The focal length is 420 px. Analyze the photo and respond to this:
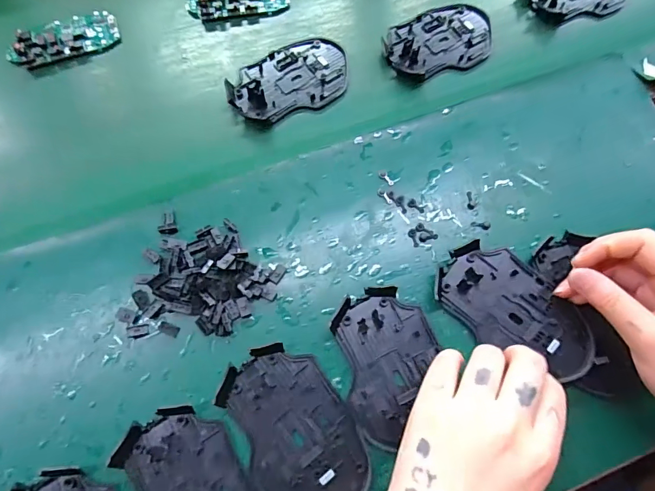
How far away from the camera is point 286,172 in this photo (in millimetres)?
346

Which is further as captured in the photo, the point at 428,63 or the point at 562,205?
the point at 428,63

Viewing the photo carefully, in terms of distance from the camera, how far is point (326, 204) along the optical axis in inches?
13.28

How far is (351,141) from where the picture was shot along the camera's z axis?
0.358m

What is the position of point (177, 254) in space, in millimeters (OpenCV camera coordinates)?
(-112, 7, 315)

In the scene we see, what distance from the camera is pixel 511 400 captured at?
0.229 metres

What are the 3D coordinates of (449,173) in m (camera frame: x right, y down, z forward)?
(0.102, -0.061, 0.353)

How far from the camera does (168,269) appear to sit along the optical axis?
0.313 meters

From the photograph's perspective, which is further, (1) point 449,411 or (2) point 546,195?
(2) point 546,195

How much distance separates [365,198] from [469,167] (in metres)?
0.094

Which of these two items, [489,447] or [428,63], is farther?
[428,63]

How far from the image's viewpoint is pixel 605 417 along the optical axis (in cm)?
54.5

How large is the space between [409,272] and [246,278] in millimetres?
123

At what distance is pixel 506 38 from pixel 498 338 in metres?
0.298

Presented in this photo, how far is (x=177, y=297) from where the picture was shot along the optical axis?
0.307 meters

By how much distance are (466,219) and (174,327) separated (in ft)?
0.785

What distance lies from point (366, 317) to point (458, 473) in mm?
119

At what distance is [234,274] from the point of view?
31.2cm

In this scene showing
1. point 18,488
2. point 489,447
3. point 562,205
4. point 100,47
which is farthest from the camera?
point 100,47

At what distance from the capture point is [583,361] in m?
0.292

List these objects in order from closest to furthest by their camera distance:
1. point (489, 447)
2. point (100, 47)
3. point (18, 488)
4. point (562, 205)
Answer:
point (489, 447), point (18, 488), point (562, 205), point (100, 47)

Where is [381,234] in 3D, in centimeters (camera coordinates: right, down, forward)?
(4.3, -0.9, 33.3)

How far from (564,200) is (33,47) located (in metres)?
0.482
